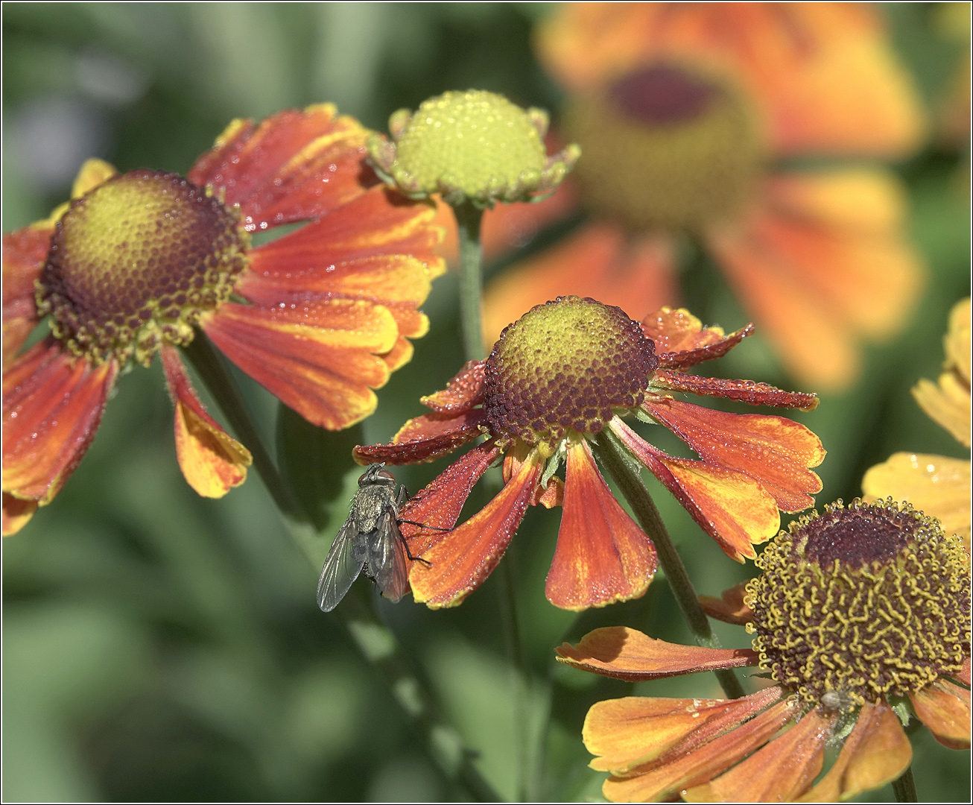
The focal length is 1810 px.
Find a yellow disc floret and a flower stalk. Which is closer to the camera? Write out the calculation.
Yellow disc floret: at (138, 266), depth ≈ 17.8 cm
Flower stalk: at (664, 550), depth ≈ 14.8 cm
Depths: 14.8 < 17.8
Closer: flower stalk
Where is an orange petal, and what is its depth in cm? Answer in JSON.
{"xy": [646, 655], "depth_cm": 15.2}
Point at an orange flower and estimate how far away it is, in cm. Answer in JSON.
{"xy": [557, 425], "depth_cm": 15.1}
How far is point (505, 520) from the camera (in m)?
0.149
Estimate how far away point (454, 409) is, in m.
0.160
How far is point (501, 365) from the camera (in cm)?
15.2
